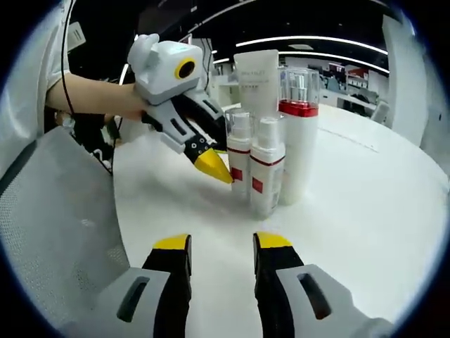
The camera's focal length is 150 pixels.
To pick up the small bottle at 268,151, how wide is it across? Report lengths in mm. A rough figure will do.
Approximately 32mm.

Estimate depth: the white tube at 256,67. Report lengths in mm. A rough figure will do.
It's roughly 136mm from the lens.

distance from camera to the small bottle at 268,151? Report lengths in mm. A rough figure will do.
Depth: 125mm.

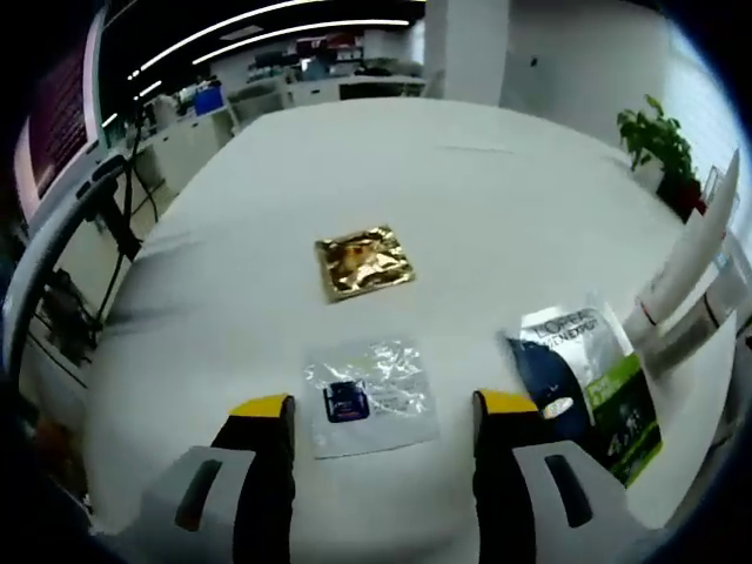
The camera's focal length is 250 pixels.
To pick up the gold packet at 364,261, how wide is it across? Report lengths in mm. A rough figure will do.
Approximately 63mm.

Estimate depth: the gold packet at 364,261. Report lengths in mm. A rough figure will do.
It's roughly 185mm from the lens.

